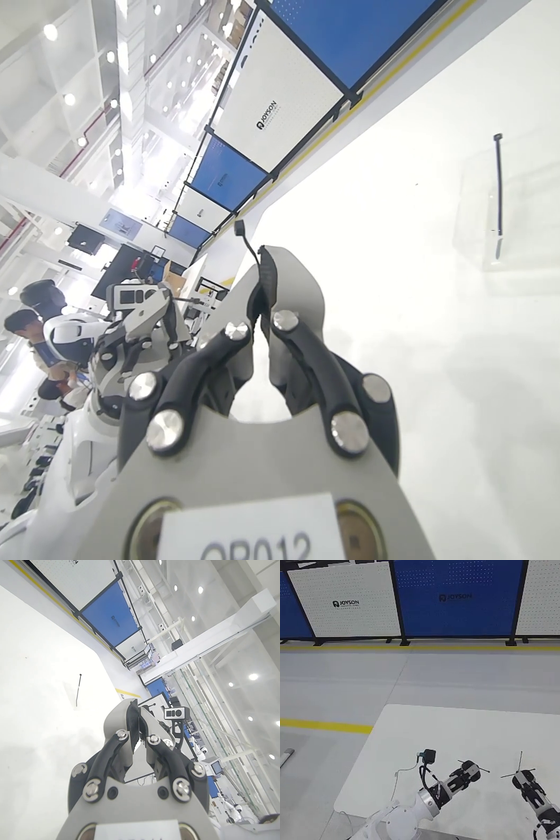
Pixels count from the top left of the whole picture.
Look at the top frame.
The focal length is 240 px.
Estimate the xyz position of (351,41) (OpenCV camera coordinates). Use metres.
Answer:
(0.535, -1.801, 1.666)

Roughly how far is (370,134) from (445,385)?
1.492 feet

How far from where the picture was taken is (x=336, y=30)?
1.617 m

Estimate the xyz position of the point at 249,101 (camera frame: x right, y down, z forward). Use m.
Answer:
(-0.300, -1.745, 2.169)

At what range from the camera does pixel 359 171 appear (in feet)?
1.402

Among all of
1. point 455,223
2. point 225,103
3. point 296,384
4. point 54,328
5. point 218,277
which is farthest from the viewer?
point 218,277

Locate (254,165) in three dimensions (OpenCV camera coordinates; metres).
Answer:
(-0.329, -1.454, 2.867)

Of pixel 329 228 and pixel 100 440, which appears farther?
pixel 329 228

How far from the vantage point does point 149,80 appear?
4.391m

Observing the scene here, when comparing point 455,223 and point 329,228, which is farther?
point 329,228

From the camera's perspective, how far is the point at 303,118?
7.270 feet

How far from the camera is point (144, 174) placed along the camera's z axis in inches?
197.28

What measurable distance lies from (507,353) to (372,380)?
0.161 m

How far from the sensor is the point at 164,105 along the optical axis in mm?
4715

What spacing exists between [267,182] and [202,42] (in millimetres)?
4242

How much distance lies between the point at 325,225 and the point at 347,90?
220.9cm

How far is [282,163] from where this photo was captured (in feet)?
9.013

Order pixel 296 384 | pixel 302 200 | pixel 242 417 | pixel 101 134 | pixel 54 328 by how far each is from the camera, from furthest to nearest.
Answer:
pixel 101 134, pixel 54 328, pixel 302 200, pixel 242 417, pixel 296 384

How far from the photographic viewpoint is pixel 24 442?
13.130ft

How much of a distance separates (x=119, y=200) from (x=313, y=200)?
5792 millimetres

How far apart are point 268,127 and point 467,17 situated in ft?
5.375

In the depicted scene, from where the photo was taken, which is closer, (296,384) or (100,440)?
(296,384)

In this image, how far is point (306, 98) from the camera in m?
2.055
